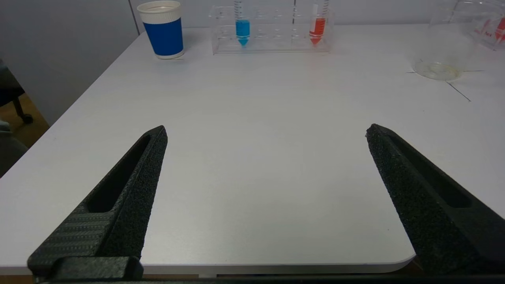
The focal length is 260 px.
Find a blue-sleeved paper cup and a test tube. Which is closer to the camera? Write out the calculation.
Blue-sleeved paper cup: at (160, 12), depth ≈ 43.9 cm
Test tube: at (242, 25), depth ≈ 50.3 cm
Comparison: 43.9 < 50.3
Closer: blue-sleeved paper cup
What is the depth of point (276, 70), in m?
0.459
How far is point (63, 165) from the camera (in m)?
0.293
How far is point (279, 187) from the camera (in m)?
0.261
